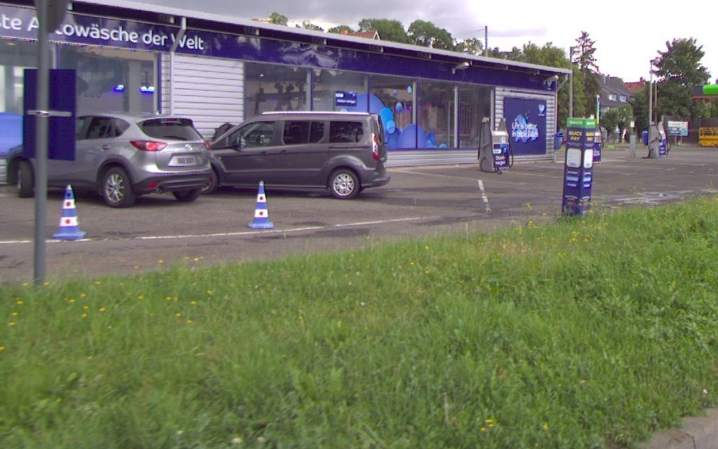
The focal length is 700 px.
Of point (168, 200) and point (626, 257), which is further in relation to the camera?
point (168, 200)

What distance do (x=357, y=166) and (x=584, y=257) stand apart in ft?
28.7

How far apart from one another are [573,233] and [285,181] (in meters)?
8.05

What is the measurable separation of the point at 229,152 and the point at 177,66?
12.7ft

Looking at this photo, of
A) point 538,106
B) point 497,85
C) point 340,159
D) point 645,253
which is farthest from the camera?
point 538,106

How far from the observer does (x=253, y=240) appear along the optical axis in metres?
8.84

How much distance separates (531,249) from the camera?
7.15m

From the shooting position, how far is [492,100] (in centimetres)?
2780

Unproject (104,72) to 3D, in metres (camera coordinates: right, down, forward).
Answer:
(-6.71, -3.86, 18.21)

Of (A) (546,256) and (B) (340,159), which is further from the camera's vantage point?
(B) (340,159)

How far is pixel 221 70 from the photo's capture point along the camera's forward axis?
59.9 feet

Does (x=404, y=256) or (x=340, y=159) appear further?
(x=340, y=159)

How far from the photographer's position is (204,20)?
1768cm

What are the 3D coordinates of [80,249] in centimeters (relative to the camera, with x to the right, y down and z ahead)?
(-317, 26, 805)

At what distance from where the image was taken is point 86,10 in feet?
51.0

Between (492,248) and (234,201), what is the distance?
7230mm

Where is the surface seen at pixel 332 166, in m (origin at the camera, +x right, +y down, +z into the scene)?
(-0.56, -1.18, 14.63)

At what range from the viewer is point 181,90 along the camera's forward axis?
57.4 feet

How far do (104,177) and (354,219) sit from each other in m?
4.69

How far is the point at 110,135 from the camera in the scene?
40.4 feet

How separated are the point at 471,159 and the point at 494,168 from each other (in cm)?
260

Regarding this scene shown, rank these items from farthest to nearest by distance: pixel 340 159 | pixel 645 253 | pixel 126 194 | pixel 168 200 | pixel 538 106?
pixel 538 106, pixel 340 159, pixel 168 200, pixel 126 194, pixel 645 253

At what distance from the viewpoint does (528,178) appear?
21.1 meters
